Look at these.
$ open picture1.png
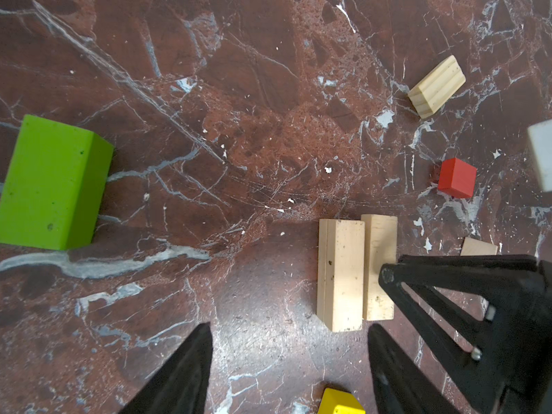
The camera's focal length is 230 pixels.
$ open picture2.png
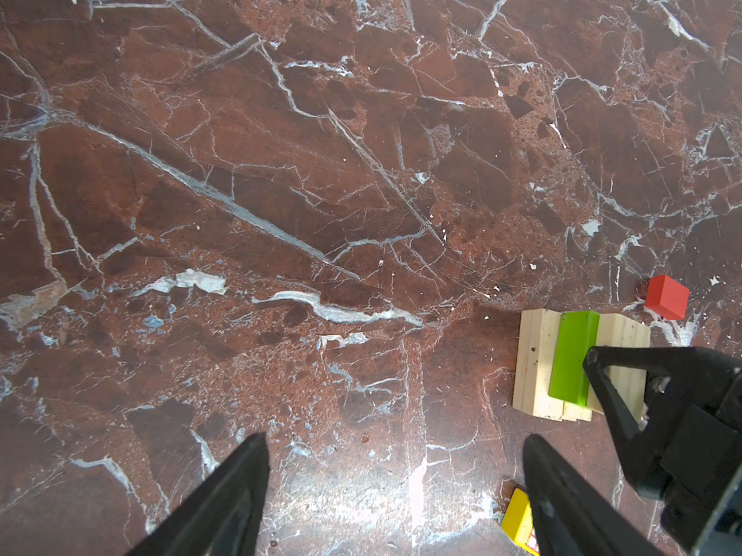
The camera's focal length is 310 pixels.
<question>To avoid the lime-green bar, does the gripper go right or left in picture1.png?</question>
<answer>Right.</answer>
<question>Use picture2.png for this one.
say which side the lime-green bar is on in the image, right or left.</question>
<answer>Right.</answer>
